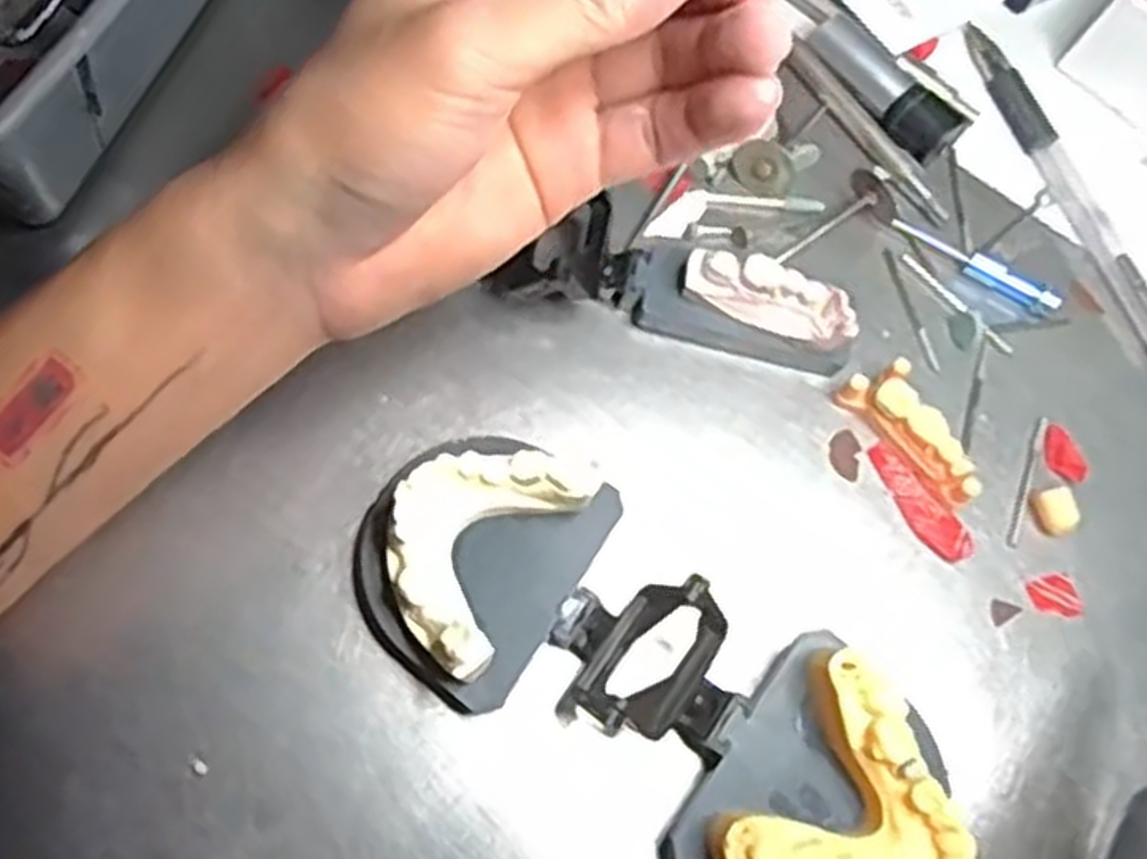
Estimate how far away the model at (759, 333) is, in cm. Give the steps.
Edges: (625, 274), (859, 330)
Real size ≈ 7.3 cm
Size in pixels = √((859 − 625)² + (330 − 274)²) = 241 px
Focal length ≈ 1070 px
Depth = focal length × real size ÷ size in pixels = 1070 × 7.3 ÷ 241 = 32.4 cm
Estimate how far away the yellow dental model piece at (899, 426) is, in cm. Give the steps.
Edges: (853, 375), (980, 491)
Real size ≈ 5.1 cm
Size in pixels = √((980 − 853)² + (491 − 375)²) = 172 px
Depth = focal length × real size ÷ size in pixels = 1070 × 5.1 ÷ 172 = 31.7 cm
